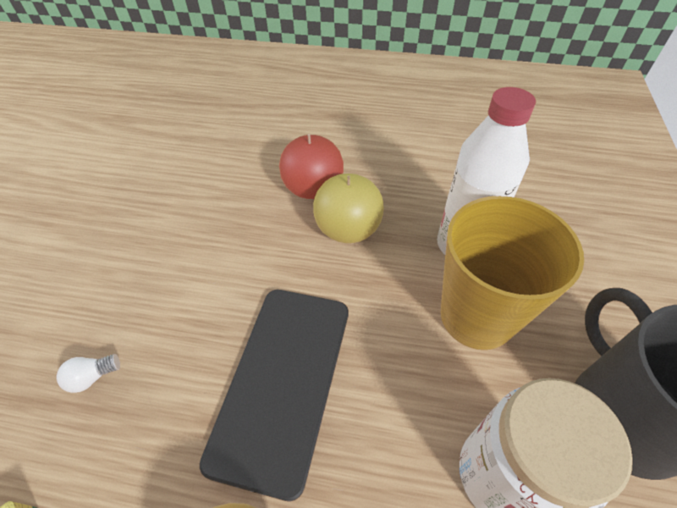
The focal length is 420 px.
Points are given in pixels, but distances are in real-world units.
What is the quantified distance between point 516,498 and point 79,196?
504mm

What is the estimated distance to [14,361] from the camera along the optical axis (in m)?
0.359

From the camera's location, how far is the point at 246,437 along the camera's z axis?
0.311m

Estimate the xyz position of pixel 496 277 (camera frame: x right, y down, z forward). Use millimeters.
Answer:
(140, 21, 376)

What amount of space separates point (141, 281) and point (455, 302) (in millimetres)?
292

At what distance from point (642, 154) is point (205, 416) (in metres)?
0.559

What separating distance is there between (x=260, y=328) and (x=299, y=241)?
10.6 cm

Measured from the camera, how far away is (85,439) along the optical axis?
31.9 centimetres

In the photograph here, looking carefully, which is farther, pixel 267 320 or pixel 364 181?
pixel 364 181

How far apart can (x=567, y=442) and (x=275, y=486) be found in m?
0.189

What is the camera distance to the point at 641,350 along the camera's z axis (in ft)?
0.832

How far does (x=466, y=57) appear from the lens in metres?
0.650

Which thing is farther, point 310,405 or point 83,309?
point 83,309

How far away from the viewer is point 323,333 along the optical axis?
36.1cm

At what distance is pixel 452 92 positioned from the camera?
23.34 inches

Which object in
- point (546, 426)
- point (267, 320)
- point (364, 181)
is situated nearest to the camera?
point (546, 426)

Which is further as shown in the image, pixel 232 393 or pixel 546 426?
pixel 232 393

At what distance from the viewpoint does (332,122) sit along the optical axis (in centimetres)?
55.5

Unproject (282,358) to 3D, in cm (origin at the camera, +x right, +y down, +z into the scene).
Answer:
(-4.6, 8.6, 34.8)

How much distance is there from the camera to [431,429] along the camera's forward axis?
320mm

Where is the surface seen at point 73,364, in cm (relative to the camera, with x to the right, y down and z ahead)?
(-20.6, 8.6, 32.8)

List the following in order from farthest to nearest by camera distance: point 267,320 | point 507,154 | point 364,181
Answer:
point 364,181, point 267,320, point 507,154

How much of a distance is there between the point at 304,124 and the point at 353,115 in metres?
0.067
